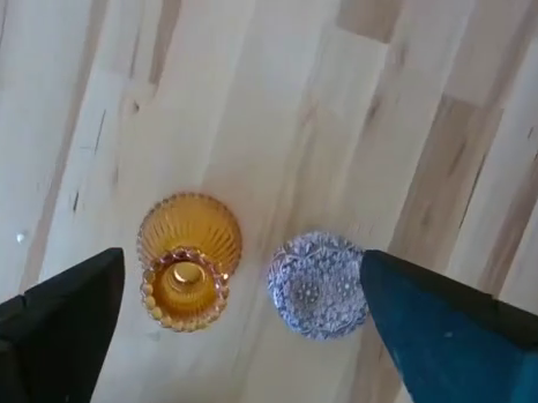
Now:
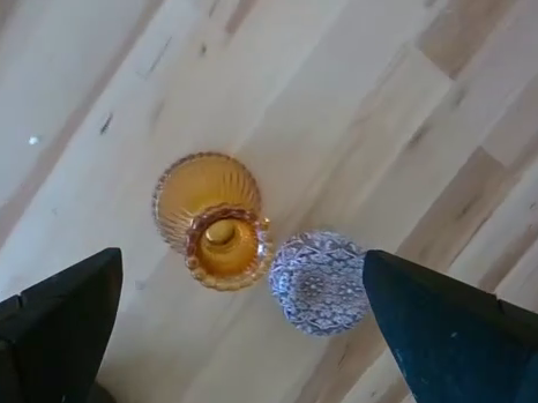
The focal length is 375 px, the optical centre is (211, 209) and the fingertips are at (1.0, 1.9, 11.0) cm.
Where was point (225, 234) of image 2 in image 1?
[194, 273]
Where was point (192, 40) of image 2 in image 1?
[124, 104]
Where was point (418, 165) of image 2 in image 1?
[385, 138]
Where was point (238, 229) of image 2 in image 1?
[199, 268]
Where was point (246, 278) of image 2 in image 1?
[213, 312]
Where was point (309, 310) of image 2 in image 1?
[313, 316]
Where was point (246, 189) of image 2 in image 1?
[213, 222]
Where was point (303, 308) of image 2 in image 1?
[306, 317]
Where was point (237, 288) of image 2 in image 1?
[208, 325]
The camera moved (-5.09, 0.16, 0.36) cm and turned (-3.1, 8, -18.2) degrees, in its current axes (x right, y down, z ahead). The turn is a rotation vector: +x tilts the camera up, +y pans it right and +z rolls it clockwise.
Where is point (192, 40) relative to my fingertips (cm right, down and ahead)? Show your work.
In image 1: (124, 104)
Lens distortion: small
With the camera's turn undone = (124, 104) rotated by (3.1, -8, 18.2) degrees = (109, 46)
Disparity in x = 109 - 192 = -83 px
Pixels from centre = 109 - 211 = -102 px
Depth = (focal length × move right - pixels from centre × move ahead) / disparity = (375 × (-5.09) - (-102) × 0.36) / (-83) = (-1908.75 - (-36.72)) / (-83) = -1872.03 / (-83) = 22.6 cm
Right of the camera = (x - centre x) × depth / focal length = (192 - 211) × 22.6 / 375 = -1.1 cm
Down from the camera = (y - centre y) × depth / focal length = (40 - 209) × 22.6 / 375 = -10.2 cm
From the fingertips = (right, down, depth) - fingertips = (-1.1, -10.2, 22.6) - (1.0, 1.9, 11.0) = (-2.1, -12.1, 11.6) cm
Would closing now pinch that exact spot? no
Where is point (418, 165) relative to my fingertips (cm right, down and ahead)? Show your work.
In image 1: (385, 138)
Lens distortion: small
With the camera's turn undone = (385, 138) rotated by (3.1, -8, 18.2) degrees = (342, 169)
Disparity in x = 342 - 418 = -76 px
Pixels from centre = 342 - 211 = 131 px
Depth = (focal length × move right - pixels from centre × move ahead) / disparity = (375 × (-5.09) - 131 × 0.36) / (-76) = (-1908.75 - 47.16) / (-76) = -1955.91 / (-76) = 25.7 cm
Right of the camera = (x - centre x) × depth / focal length = (418 - 211) × 25.7 / 375 = 14.2 cm
Down from the camera = (y - centre y) × depth / focal length = (165 - 209) × 25.7 / 375 = -3.0 cm
From the fingertips = (right, down, depth) - fingertips = (14.2, -3.0, 25.7) - (1.0, 1.9, 11.0) = (13.2, -4.9, 14.7) cm
Would closing now pinch that exact spot? no
